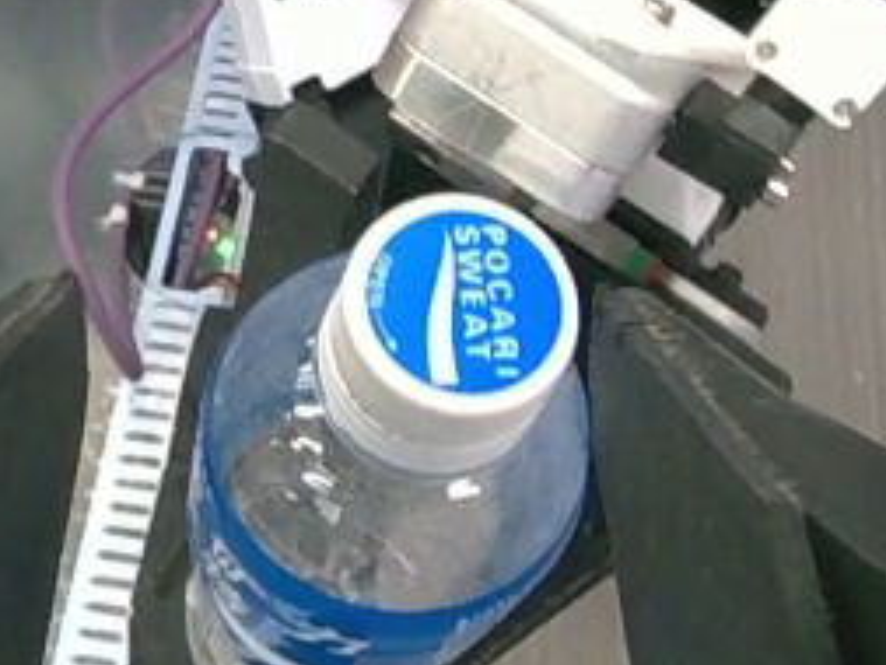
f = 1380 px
Measure the width of the cap at pixel (x=450, y=323) from the image.

2.8 centimeters.

